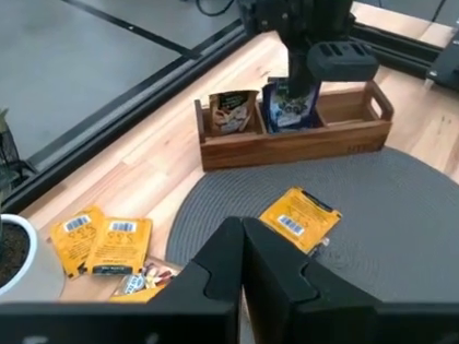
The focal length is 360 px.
Right now, the packet at (298,215) is 31.0 cm from the gripper tips.
